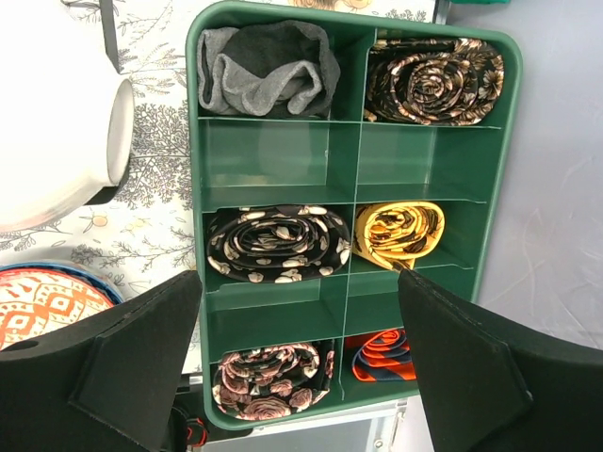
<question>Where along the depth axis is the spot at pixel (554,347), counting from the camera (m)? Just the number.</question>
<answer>0.071</answer>
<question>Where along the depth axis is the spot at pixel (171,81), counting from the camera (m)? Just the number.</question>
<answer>0.283</answer>
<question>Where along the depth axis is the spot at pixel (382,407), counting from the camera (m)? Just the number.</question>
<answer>0.457</answer>
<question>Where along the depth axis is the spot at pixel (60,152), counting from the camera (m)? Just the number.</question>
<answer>0.158</answer>
